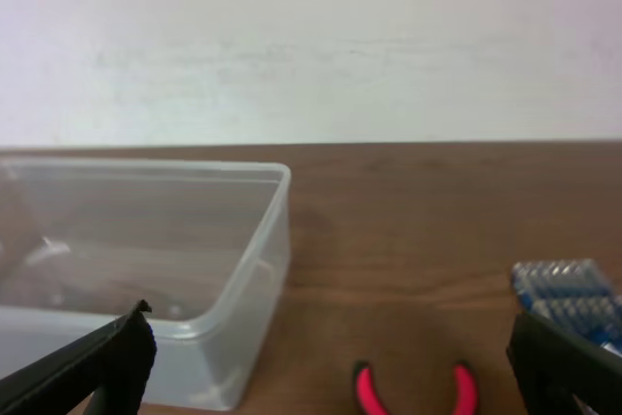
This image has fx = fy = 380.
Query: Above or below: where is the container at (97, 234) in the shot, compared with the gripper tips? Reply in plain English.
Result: In the shot, the container at (97, 234) is above the gripper tips.
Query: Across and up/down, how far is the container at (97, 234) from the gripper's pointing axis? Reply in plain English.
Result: The gripper should go 0.249 meters to the left and 0.121 meters down.
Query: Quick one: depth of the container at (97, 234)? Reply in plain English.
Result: Somewhere near 0.396 meters.
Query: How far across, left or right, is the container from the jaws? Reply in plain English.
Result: For the container: 0.249 meters to the left.
